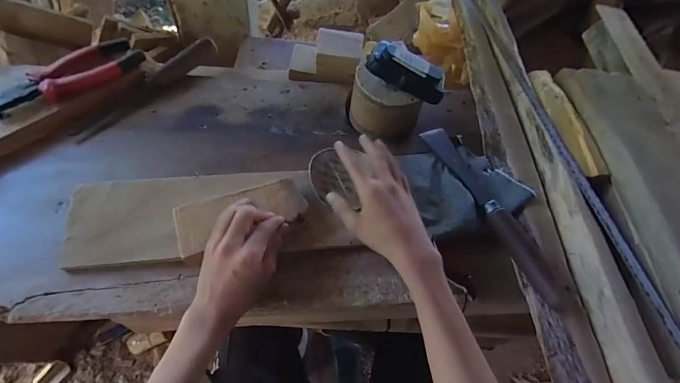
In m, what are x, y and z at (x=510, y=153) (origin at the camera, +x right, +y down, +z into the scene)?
(0.241, -0.054, 0.464)

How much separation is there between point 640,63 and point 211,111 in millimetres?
702

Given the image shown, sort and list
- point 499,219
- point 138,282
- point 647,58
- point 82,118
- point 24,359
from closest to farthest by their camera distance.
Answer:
point 138,282
point 499,219
point 82,118
point 647,58
point 24,359

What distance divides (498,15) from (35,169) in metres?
0.756

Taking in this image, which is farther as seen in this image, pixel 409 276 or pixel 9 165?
pixel 9 165

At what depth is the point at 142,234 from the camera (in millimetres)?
367

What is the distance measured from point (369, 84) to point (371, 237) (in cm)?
21.8

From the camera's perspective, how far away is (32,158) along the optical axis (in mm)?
402

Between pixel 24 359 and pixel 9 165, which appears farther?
pixel 24 359

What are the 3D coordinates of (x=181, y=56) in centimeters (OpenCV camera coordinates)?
(-23.7, -20.3, 49.2)

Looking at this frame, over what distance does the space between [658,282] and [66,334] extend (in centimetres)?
145.0

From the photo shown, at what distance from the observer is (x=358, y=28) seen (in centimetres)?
193.8

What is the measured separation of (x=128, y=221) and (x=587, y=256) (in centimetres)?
52.6

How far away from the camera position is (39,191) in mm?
385

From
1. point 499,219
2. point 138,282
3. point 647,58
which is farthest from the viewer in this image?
point 647,58

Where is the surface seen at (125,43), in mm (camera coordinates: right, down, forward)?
(-311, -215, 477)

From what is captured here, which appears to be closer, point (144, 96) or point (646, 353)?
point (646, 353)

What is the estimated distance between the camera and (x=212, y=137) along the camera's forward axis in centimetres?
45.8

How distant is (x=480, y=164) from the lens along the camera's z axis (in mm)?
458

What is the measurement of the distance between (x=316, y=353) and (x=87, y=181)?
82.6 cm

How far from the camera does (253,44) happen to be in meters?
0.704

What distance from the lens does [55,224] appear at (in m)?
0.371

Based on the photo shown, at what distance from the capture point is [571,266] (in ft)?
1.267
